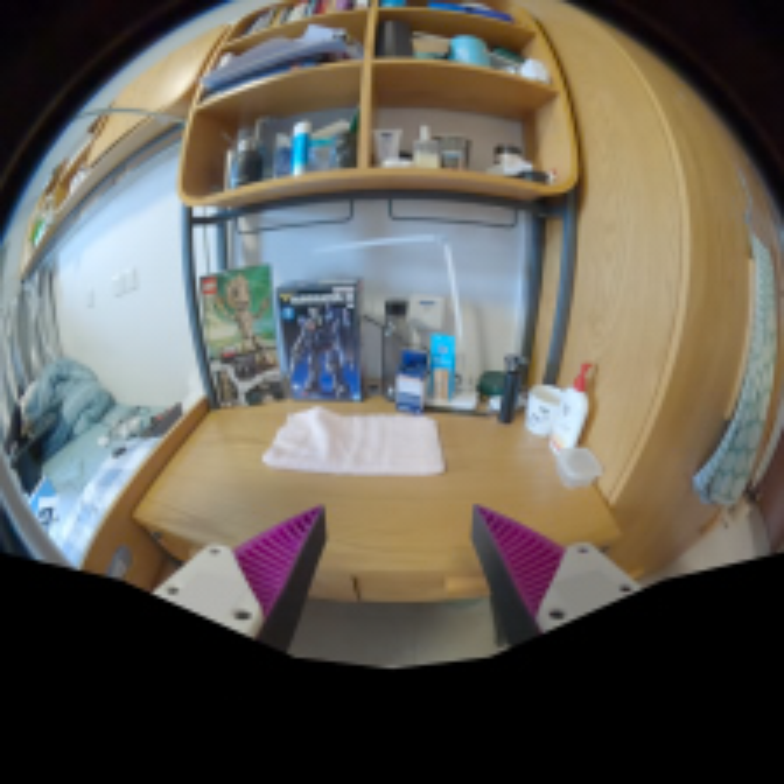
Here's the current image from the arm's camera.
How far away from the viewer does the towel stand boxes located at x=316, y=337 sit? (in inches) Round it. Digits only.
28
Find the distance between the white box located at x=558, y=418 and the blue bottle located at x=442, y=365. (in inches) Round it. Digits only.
12
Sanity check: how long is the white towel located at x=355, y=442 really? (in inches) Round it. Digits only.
14
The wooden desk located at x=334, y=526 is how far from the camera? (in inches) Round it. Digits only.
18
